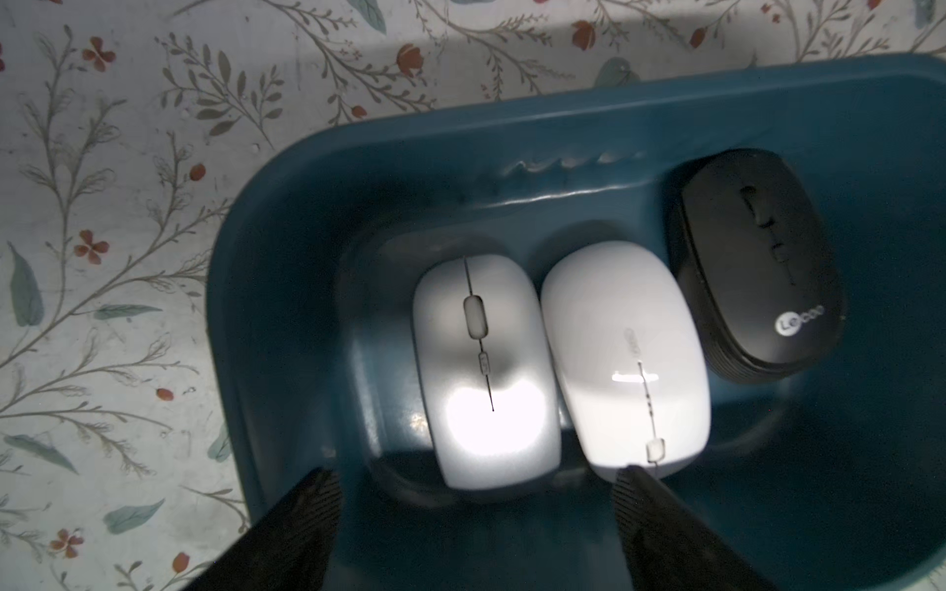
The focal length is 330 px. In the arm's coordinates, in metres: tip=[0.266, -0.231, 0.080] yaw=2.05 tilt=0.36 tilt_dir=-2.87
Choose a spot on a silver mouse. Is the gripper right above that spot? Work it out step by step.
Silver mouse: at (484, 358)
Going straight down, the gripper lands at: (463, 413)
Offset right in the picture ≈ 0.009 m
Offset up in the picture ≈ 0.021 m
Picture right, in the arm's axes = (cos(yaw), sin(yaw)) = (cos(2.05), sin(2.05)) = (-0.461, 0.887)
Picture up, in the arm's axes = (-sin(yaw), cos(yaw)) = (-0.887, -0.461)
Move = offset right × picture right + offset up × picture up = 0.009 × (-0.461, 0.887) + 0.021 × (-0.887, -0.461) = (-0.023, -0.002) m
Goal = tip + move = (0.266, -0.231) + (-0.023, -0.002) = (0.243, -0.233) m
Length of the move = √((-0.023)² + (-0.002)²) = 0.023 m
Lined up (within 0.02 m)? 0.023 ≥ 0.02, so no
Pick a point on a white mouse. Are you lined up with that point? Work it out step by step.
White mouse: at (619, 321)
Going straight down, the gripper lands at: (463, 413)
Offset right in the picture ≈ 0.061 m
Offset up in the picture ≈ 0.036 m
Picture right, in the arm's axes = (cos(yaw), sin(yaw)) = (cos(2.05), sin(2.05)) = (-0.461, 0.887)
Picture up, in the arm's axes = (-sin(yaw), cos(yaw)) = (-0.887, -0.461)
Move = offset right × picture right + offset up × picture up = 0.061 × (-0.461, 0.887) + 0.036 × (-0.887, -0.461) = (-0.060, 0.038) m
Goal = tip + move = (0.266, -0.231) + (-0.060, 0.038) = (0.206, -0.193) m
Length of the move = √((-0.060)² + 0.038²) = 0.071 m
Lined up (within 0.02 m)? 0.071 ≥ 0.02, so no
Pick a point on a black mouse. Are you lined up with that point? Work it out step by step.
Black mouse: at (750, 249)
Going straight down, the gripper lands at: (463, 413)
Offset right in the picture ≈ 0.116 m
Offset up in the picture ≈ 0.061 m
Picture right, in the arm's axes = (cos(yaw), sin(yaw)) = (cos(2.05), sin(2.05)) = (-0.461, 0.887)
Picture up, in the arm's axes = (-sin(yaw), cos(yaw)) = (-0.887, -0.461)
Move = offset right × picture right + offset up × picture up = 0.116 × (-0.461, 0.887) + 0.061 × (-0.887, -0.461) = (-0.108, 0.075) m
Goal = tip + move = (0.266, -0.231) + (-0.108, 0.075) = (0.158, -0.156) m
Length of the move = √((-0.108)² + 0.075²) = 0.131 m
Lined up (within 0.02 m)? 0.131 ≥ 0.02, so no
